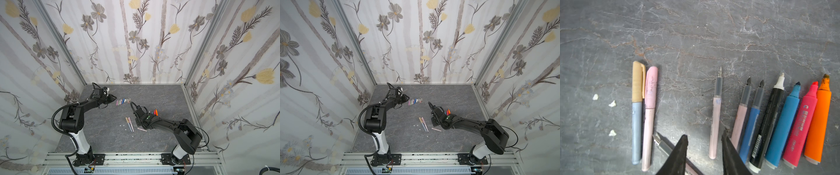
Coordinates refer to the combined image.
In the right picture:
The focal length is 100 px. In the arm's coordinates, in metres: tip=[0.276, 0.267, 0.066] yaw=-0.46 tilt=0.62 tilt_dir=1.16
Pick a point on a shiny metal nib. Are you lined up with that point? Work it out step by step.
Shiny metal nib: pixel (720, 73)
Spot straight below the gripper: (703, 125)
Error right in the picture ≈ 0.027 m
Error up in the picture ≈ 0.077 m
Picture right, in the arm's axes = (cos(yaw), sin(yaw)) = (cos(-0.46), sin(-0.46)) = (0.896, -0.444)
Picture up, in the arm's axes = (-sin(yaw), cos(yaw)) = (0.444, 0.896)
Move = error right * picture right + error up * picture up = 0.027 * (0.896, -0.444) + 0.077 * (0.444, 0.896) = (0.058, 0.057) m
New position = tip + move = (0.276, 0.267) + (0.058, 0.057) = (0.334, 0.324) m
Length of the move = sqrt(0.058^2 + 0.057^2) = 0.081 m
Lined up (within 0.02 m)? 0.081 >= 0.02, so no
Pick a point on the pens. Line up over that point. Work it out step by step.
Pens: pixel (785, 121)
Spot straight below the gripper: (703, 125)
Error right in the picture ≈ 0.115 m
Error up in the picture ≈ 0.009 m
Picture right, in the arm's axes = (cos(yaw), sin(yaw)) = (cos(-0.46), sin(-0.46)) = (0.896, -0.444)
Picture up, in the arm's axes = (-sin(yaw), cos(yaw)) = (0.444, 0.896)
Move = error right * picture right + error up * picture up = 0.115 * (0.896, -0.444) + 0.009 * (0.444, 0.896) = (0.107, -0.043) m
New position = tip + move = (0.276, 0.267) + (0.107, -0.043) = (0.383, 0.224) m
Length of the move = sqrt(0.107^2 + (-0.043)^2) = 0.115 m
Lined up to begin with (within 0.02 m)? 0.115 >= 0.02, so no
